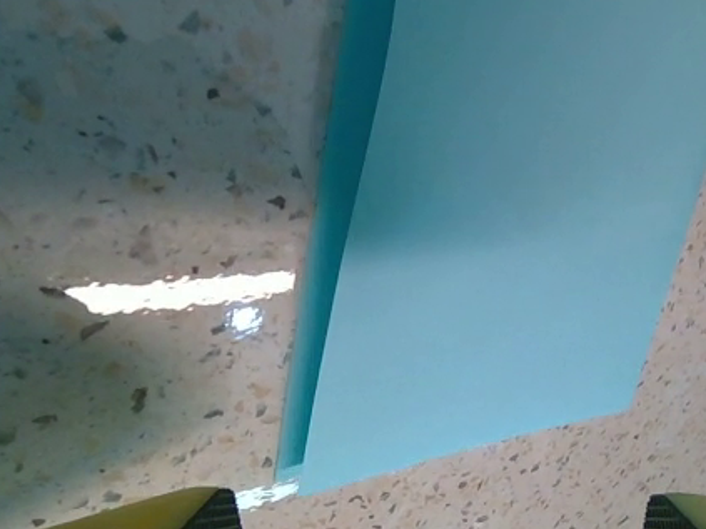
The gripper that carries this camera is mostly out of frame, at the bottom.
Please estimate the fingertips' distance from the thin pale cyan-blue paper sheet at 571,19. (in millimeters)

Estimated at 85 millimeters.

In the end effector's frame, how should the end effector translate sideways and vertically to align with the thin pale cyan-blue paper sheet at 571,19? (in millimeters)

Shift 22 millimeters to the right and 62 millimeters up.

